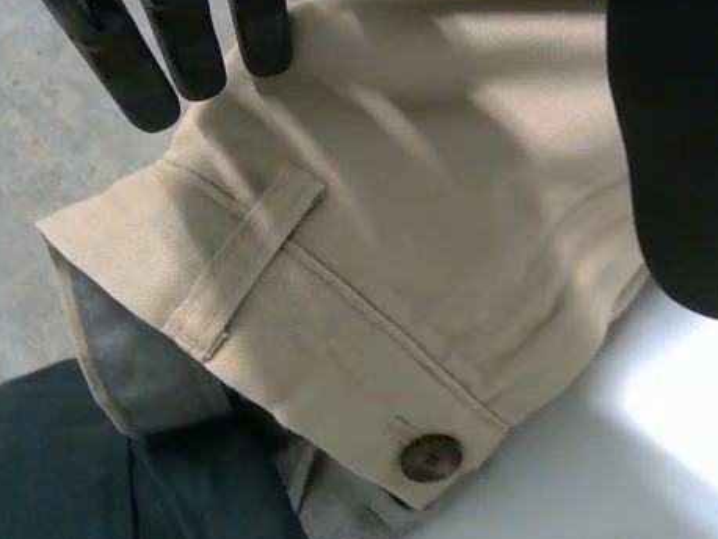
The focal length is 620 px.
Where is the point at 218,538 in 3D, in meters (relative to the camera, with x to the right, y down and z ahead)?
(-0.051, 0.098, 0.229)

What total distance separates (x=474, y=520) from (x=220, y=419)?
119 millimetres

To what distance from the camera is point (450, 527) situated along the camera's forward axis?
0.21 m

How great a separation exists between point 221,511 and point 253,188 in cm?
13.6

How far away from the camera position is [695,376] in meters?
0.19

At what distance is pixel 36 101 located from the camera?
53.9 centimetres

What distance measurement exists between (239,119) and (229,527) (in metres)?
0.15

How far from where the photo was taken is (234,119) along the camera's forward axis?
16.6 cm

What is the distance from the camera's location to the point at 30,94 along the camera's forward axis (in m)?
0.54

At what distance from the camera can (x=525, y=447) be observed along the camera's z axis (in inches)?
8.39

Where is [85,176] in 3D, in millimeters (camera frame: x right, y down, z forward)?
(-255, -87, 571)

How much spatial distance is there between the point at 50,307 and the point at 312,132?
51.8cm

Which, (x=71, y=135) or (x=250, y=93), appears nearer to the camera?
(x=250, y=93)

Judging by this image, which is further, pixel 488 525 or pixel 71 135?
pixel 71 135

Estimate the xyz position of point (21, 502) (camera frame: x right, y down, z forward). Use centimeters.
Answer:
(-13.0, 8.9, 24.0)

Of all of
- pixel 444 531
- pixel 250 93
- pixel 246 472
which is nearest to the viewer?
pixel 250 93

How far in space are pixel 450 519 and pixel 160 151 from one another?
481 millimetres

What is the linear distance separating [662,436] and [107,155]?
0.53 m

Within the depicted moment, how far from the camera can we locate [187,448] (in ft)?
0.86

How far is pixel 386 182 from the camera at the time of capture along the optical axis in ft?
0.55

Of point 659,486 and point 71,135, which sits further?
point 71,135

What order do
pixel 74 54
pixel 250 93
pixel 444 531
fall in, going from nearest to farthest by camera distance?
pixel 250 93, pixel 444 531, pixel 74 54

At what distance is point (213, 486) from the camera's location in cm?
24.7
